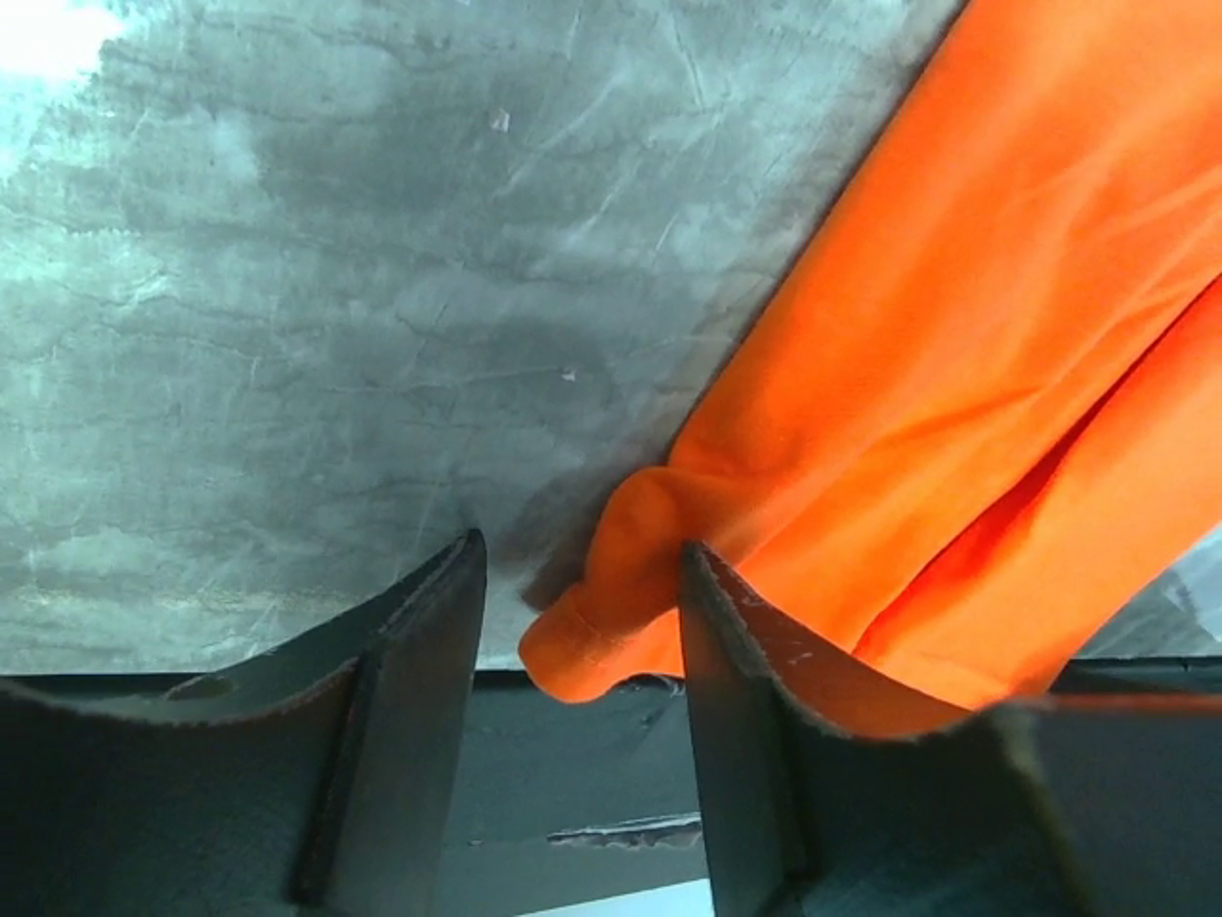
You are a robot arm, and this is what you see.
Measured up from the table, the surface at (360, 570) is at 0 mm.
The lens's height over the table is 108 mm.
